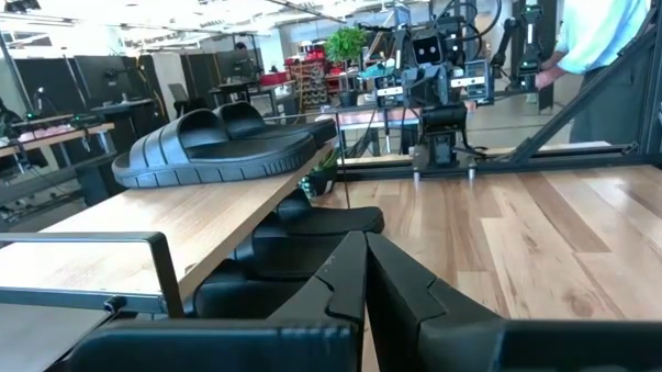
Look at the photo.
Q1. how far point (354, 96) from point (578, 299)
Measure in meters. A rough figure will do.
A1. 1.74 meters

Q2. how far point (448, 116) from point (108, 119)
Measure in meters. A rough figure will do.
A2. 4.06 meters

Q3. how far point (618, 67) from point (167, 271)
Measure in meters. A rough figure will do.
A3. 0.75 meters

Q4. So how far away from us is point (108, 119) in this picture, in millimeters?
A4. 3767 millimeters

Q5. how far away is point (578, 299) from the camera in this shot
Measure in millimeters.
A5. 331 millimeters

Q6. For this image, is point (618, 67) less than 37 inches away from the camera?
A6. yes

